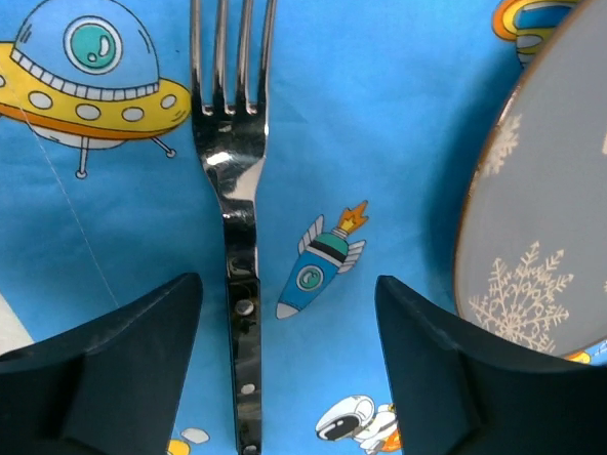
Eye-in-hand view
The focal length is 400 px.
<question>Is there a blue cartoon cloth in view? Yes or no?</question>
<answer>Yes</answer>
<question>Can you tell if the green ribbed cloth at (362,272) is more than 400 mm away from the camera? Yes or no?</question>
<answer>The camera can't see the green ribbed cloth from here.</answer>
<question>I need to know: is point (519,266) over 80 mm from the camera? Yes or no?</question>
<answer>Yes</answer>
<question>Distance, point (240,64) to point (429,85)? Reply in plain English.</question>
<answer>Close to 69 mm.</answer>
